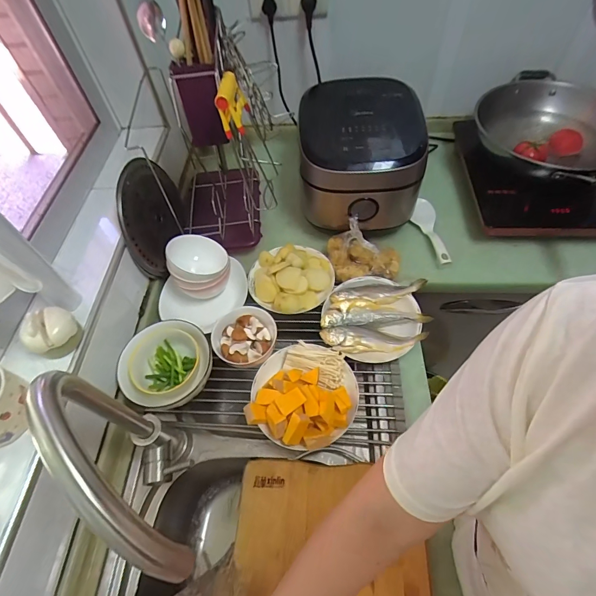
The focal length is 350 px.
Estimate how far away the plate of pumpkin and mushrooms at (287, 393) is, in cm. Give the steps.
Edges: (244, 407), (358, 407)
Physical size ≈ 18.8 cm
Size in pixels = 358 - 244 = 114 px
Distance = focal length · physical size / size in pixels = 350 · 18.8 / 114 = 57.7 cm
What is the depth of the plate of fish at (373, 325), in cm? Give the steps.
Edges: (321, 319), (428, 319)
Physical size ≈ 20.3 cm
Size in pixels = 428 - 321 = 107 px
Distance = focal length · physical size / size in pixels = 350 · 20.3 / 107 = 66.4 cm
